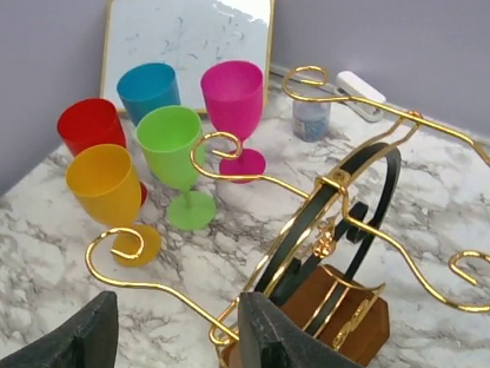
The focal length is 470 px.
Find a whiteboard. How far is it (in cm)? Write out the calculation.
Location: (189, 31)
Endpoints: (104, 50), (270, 50)
Span in the image = 270 - 104 = 166 px
Actual span ≈ 29.8 cm
Depth = focal length × actual span / span in the image = 470 × 29.8 / 166 = 84.4 cm
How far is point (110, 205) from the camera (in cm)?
55.0
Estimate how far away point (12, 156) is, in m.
0.822
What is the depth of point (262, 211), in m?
0.687
